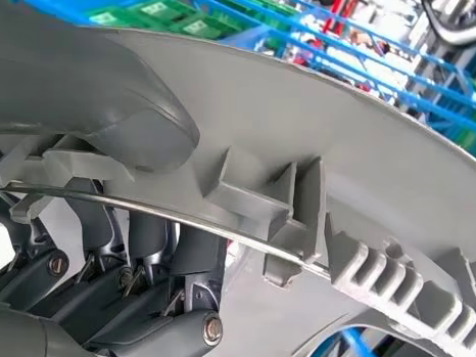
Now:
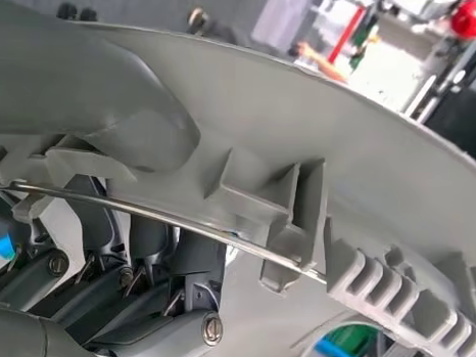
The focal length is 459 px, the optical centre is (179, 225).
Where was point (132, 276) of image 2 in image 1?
[131, 276]
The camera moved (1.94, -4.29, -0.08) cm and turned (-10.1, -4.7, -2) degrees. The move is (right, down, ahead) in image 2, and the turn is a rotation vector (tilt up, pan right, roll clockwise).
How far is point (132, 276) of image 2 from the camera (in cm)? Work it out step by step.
In image 1: (131, 276)
Lens distortion: small
With the camera's turn undone = (131, 276) rotated by (10.1, 4.7, 2) degrees = (169, 194)
Parallax in y = 194 - 276 = -82 px
Pixels from centre = 194 - 225 = -31 px
Depth = (focal length * move down - pixels from centre * move ahead) / parallax = (459 * (-4.29) - (-31) * (-0.08)) / (-82) = (-1969.11 - 2.48) / (-82) = -1971.59 / (-82) = 24.0 cm
